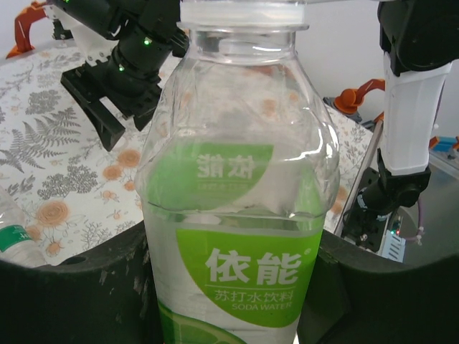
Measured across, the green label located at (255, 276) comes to 3.6 cm.
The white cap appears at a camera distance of 7.3 cm.
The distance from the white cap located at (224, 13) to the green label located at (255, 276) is 7.2 cm.
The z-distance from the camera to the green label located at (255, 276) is 8.0 cm.
